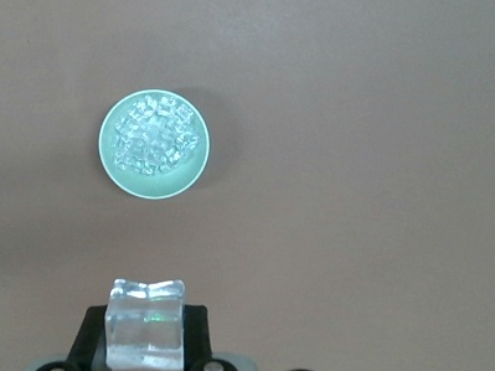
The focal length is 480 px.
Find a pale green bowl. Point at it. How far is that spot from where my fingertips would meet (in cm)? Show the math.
Where the fingertips would meet: at (146, 331), depth: about 16.4 cm
Pale green bowl: at (168, 185), depth: about 60.4 cm
Ahead = object depth - fingertip depth = 60.4 - 16.4 = 44.0 cm
Right of the fingertips: about -0.1 cm
Down from the fingertips: about -2.4 cm
Total distance = sqrt(ahead^2 + right^2 + down^2) = sqrt(44.0^2 + (-0.1)^2 + (-2.4)^2) = 44.1 cm
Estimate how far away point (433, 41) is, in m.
0.607
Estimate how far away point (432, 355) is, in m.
0.684
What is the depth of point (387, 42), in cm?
60.8
